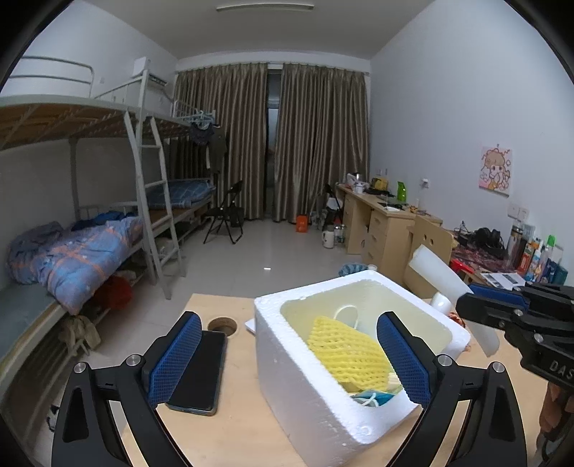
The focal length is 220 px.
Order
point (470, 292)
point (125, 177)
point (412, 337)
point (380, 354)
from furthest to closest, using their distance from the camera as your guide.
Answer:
1. point (125, 177)
2. point (380, 354)
3. point (470, 292)
4. point (412, 337)

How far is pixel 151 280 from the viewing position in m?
1.66

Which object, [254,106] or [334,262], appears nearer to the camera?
[334,262]

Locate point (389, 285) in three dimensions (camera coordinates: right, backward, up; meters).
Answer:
(0.127, -0.256, -0.045)

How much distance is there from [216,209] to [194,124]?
1.16m

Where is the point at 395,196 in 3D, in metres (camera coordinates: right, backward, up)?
(1.288, -2.393, 0.644)

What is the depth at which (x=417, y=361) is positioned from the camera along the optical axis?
0.07m

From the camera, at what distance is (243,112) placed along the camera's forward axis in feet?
9.59

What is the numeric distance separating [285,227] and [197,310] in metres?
2.97

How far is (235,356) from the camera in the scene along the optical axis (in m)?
0.32

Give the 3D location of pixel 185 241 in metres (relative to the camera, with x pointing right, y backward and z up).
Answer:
(-1.316, -2.599, 0.099)

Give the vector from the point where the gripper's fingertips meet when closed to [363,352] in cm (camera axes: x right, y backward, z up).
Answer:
(7.9, -7.6, -7.4)

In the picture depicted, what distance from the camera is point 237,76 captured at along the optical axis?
266.5 centimetres

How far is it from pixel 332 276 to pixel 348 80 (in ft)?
10.22

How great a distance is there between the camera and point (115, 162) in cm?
189.3

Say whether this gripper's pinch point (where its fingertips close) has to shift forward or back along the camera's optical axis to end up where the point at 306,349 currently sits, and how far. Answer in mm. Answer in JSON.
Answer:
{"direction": "forward", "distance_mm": 29}

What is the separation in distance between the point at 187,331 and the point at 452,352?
0.22 metres

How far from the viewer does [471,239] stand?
1.00 m

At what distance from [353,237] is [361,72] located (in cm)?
283.5

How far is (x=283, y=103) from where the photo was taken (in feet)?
9.43

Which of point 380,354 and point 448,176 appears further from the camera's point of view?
point 448,176

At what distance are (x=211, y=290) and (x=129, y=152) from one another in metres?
2.19

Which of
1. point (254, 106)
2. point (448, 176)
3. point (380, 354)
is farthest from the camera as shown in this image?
point (254, 106)

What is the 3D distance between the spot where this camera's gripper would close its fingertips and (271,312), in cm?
7.5

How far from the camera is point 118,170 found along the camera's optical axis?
6.516ft

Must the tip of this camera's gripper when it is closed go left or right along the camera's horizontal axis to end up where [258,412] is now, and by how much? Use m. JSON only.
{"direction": "left", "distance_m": 0.040}
